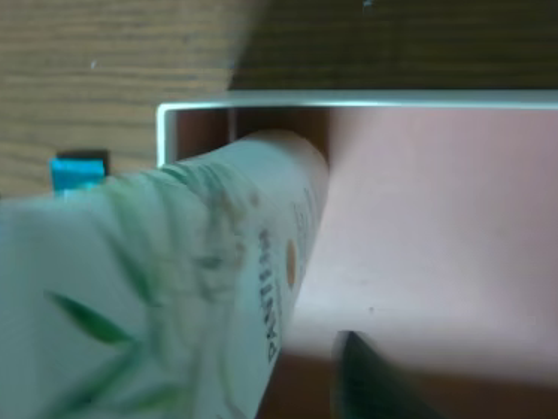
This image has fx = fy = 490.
To reach the leaf-print tube, the hand has to go left.
In the eye-in-hand camera, the up/down gap between the gripper's aim and the leaf-print tube is 3.6 centimetres up.
